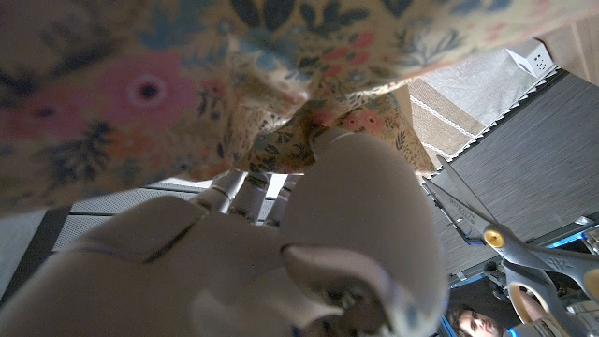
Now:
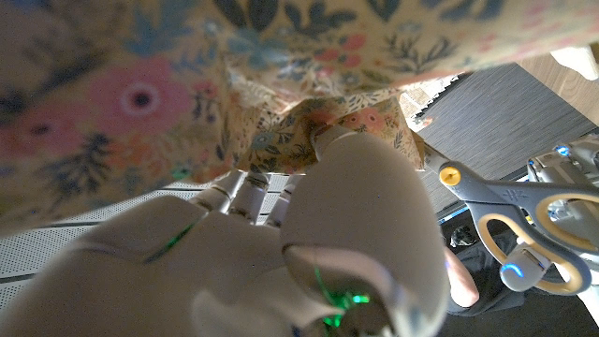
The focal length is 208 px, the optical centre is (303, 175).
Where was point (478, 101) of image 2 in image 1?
[549, 122]
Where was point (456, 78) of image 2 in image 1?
[516, 104]
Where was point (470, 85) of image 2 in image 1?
[535, 105]
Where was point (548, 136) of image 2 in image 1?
out of view
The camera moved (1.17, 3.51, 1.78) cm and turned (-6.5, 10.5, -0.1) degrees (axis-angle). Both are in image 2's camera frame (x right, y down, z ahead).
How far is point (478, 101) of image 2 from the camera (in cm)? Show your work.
Same point in image 1: (549, 122)
Lens distortion: small
Corrected for the turn = (549, 122) rotated by (6.5, -10.5, 0.1) degrees = (479, 108)
Parallax in y = 108 − 101 = 7 px, too small to triangulate
Estimated depth ≈ 166.2 cm
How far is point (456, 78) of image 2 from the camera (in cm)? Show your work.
Same point in image 1: (516, 104)
Lens distortion: small, but non-square pixels can throw off triangulation
Estimated depth ≈ 90.8 cm
